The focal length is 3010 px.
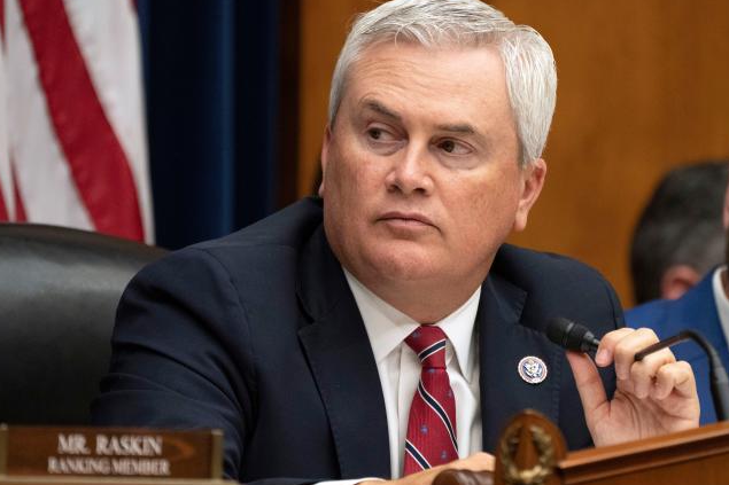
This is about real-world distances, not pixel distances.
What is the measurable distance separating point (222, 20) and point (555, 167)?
2.32m

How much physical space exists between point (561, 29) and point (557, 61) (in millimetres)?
120

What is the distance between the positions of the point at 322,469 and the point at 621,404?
0.59 meters

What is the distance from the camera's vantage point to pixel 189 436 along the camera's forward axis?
3.23 meters

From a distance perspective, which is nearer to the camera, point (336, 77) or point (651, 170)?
point (336, 77)

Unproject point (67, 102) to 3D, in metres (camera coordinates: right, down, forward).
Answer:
(-0.72, -0.34, 7.33)

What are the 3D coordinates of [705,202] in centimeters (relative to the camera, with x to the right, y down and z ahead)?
(103, -12, 910)

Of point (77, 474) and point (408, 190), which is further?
point (408, 190)

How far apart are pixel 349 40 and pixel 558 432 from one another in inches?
84.1

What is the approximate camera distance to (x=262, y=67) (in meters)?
8.51

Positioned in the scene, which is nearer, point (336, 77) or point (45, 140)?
point (336, 77)

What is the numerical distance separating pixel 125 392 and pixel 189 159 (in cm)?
364

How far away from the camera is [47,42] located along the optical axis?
288 inches

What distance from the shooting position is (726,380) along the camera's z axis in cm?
451

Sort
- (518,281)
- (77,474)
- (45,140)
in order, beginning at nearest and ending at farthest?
(77,474), (518,281), (45,140)

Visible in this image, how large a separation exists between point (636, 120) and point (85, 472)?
715 cm

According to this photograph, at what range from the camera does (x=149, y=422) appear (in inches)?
175

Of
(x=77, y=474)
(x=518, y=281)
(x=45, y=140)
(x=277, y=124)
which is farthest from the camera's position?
(x=277, y=124)

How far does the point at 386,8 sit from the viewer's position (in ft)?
17.1

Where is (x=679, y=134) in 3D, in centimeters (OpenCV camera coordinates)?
(107, -37, 1024)

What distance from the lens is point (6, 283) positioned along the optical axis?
206 inches

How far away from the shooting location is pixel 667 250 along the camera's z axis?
900 cm

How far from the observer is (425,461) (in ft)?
16.0
